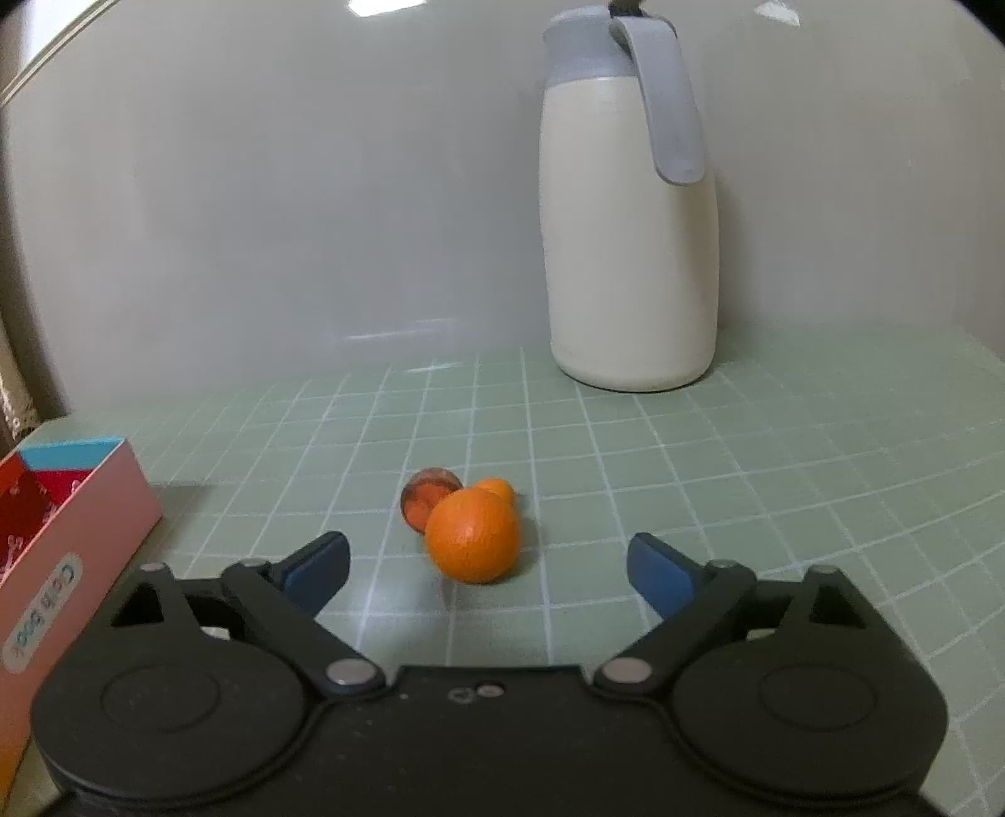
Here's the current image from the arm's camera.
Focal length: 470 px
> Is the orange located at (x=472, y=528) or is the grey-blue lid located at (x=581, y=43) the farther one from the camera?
grey-blue lid
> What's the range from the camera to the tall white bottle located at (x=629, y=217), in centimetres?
25.1
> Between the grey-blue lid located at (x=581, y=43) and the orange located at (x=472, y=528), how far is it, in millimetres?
284
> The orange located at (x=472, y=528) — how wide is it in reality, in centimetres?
3.7
